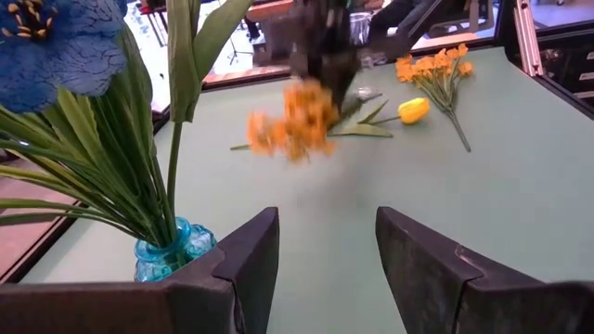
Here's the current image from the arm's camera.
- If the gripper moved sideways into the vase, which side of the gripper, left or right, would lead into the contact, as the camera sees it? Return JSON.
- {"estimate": "left"}
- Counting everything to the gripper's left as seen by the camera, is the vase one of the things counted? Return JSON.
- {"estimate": "yes"}
